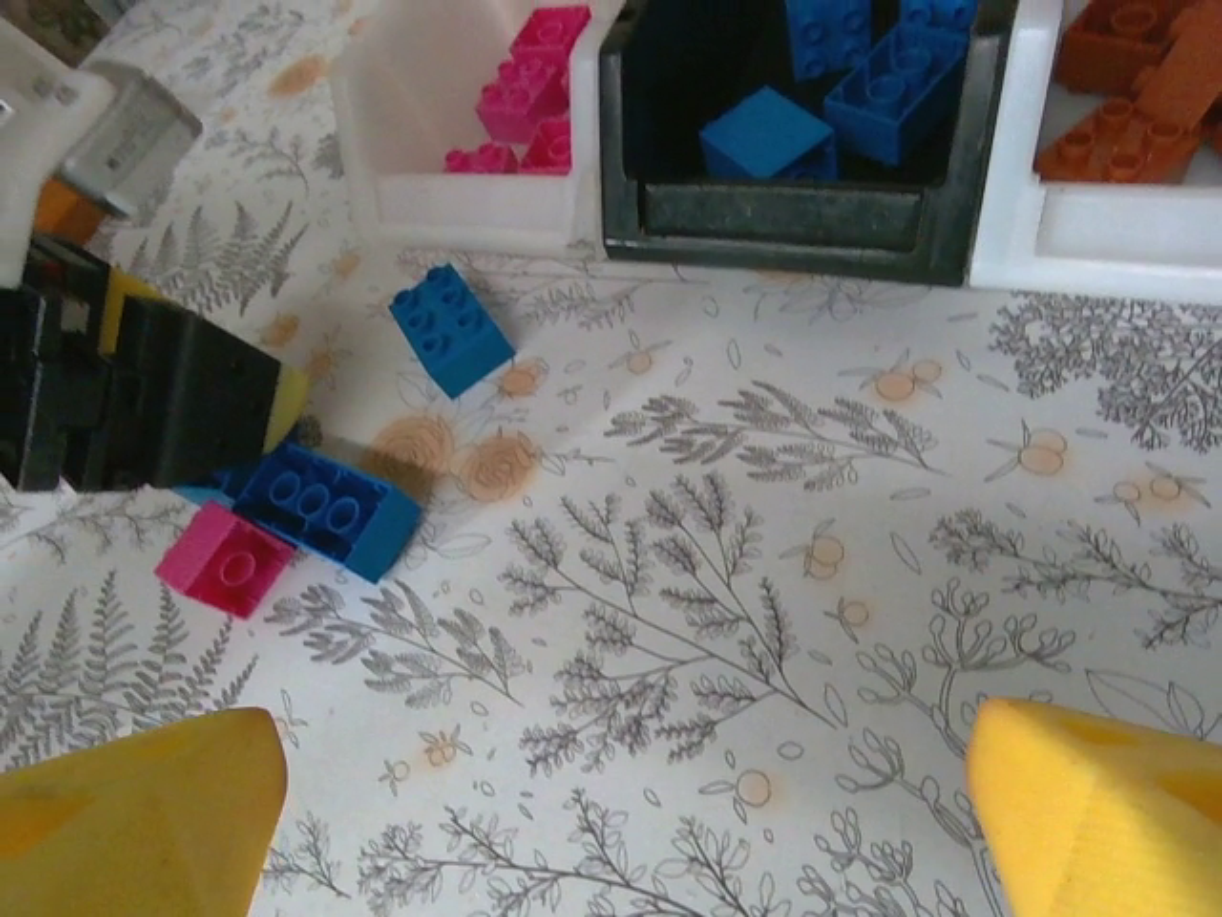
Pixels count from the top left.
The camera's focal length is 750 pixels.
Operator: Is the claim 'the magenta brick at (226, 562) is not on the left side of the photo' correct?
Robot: no
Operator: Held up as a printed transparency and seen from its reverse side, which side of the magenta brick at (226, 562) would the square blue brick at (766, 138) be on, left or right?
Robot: left
